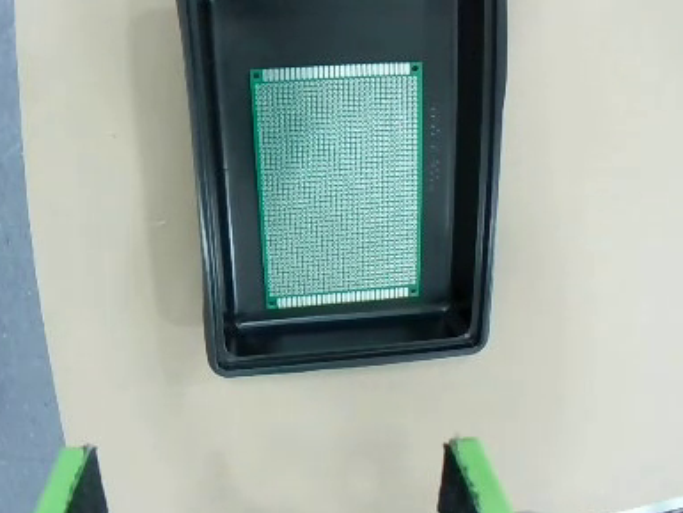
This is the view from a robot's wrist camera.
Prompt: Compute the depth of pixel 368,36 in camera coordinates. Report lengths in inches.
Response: Roughly 10.9 inches.

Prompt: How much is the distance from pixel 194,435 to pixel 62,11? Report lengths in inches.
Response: Roughly 9.3 inches in a straight line.

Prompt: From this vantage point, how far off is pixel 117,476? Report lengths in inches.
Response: Its depth is about 13.8 inches.

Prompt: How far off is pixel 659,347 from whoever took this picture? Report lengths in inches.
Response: 14.9 inches, roughly.

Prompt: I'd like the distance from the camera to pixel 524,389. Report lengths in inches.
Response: Close to 14.6 inches.

